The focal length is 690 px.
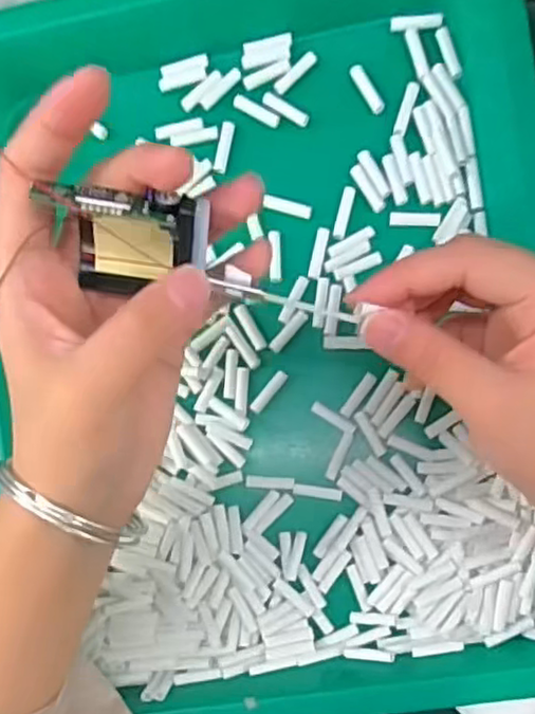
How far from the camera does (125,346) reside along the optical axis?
206mm

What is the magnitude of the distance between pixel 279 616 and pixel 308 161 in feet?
0.690

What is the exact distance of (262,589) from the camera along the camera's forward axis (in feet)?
0.988

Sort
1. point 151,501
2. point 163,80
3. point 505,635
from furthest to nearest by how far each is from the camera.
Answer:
point 163,80
point 151,501
point 505,635

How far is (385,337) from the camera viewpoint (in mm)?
238

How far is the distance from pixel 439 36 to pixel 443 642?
0.271m

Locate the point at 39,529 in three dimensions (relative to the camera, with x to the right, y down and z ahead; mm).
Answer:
(-78, 61, 232)

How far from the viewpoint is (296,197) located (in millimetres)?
339

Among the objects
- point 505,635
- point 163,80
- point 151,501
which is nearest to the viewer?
point 505,635

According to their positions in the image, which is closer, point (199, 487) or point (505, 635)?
point (505, 635)

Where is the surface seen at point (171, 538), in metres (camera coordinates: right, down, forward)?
(-0.044, 0.086, 0.309)

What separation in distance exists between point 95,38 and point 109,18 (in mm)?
10

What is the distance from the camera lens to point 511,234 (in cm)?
31.5

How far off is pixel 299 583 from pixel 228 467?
0.209 feet

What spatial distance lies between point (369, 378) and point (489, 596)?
0.363ft

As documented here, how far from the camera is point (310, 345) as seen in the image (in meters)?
0.324

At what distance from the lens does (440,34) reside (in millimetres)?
345

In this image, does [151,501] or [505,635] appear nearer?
[505,635]

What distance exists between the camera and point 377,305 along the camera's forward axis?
9.43 inches

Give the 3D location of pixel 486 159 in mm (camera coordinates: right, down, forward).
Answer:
(98, -83, 326)

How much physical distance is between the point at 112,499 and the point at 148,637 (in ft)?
0.323

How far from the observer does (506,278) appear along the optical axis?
227 millimetres

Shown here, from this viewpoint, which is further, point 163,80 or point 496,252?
point 163,80
